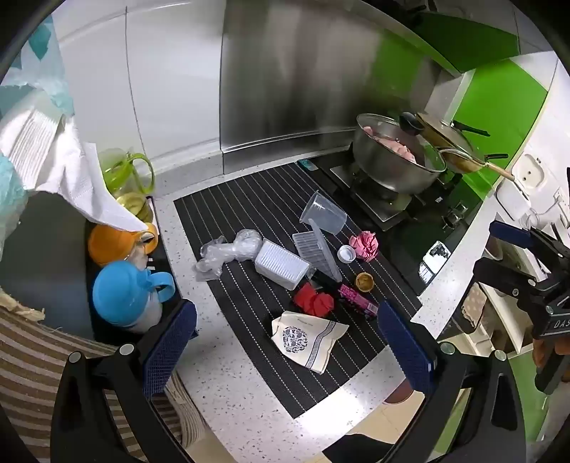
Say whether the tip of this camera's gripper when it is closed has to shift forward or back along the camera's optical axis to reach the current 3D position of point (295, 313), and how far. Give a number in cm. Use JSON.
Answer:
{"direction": "forward", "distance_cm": 14.2}

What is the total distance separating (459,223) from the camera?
0.515 m

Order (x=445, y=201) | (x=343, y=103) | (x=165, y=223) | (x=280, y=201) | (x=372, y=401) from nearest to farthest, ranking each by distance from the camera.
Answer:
(x=372, y=401) → (x=165, y=223) → (x=280, y=201) → (x=343, y=103) → (x=445, y=201)

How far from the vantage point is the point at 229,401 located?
0.227m

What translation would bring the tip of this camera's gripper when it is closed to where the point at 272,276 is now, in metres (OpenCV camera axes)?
(-0.021, 0.016, 0.186)

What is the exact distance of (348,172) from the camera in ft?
1.705

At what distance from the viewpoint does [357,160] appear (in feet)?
1.425

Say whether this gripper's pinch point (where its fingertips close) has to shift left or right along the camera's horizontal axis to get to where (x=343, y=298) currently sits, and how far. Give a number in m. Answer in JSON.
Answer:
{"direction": "right", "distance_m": 0.086}

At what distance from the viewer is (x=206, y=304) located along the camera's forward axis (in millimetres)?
302

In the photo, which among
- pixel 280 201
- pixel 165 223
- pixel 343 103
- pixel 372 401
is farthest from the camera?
pixel 343 103

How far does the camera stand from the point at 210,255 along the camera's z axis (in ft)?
0.986

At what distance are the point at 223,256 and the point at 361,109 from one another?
56.7cm

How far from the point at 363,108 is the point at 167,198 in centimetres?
58.4

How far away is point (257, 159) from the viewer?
48.5 centimetres

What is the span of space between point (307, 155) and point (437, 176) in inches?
13.09

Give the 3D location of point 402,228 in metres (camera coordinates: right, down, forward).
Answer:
(0.259, -0.029, 0.445)

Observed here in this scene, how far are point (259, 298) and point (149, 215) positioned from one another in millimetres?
258

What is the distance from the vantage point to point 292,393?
0.247m

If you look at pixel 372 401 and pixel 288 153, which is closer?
pixel 372 401

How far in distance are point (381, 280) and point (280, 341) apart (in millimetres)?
214

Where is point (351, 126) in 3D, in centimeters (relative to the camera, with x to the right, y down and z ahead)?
(19.4, -34.7, 57.8)

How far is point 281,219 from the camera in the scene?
1.353 ft

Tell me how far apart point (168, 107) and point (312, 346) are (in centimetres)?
44.3

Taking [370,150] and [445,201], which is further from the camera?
[445,201]

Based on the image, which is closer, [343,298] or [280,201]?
[343,298]

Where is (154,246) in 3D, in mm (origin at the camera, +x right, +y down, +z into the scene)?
(-207, 8, 299)

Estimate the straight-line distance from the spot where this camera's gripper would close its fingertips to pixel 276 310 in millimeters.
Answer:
195
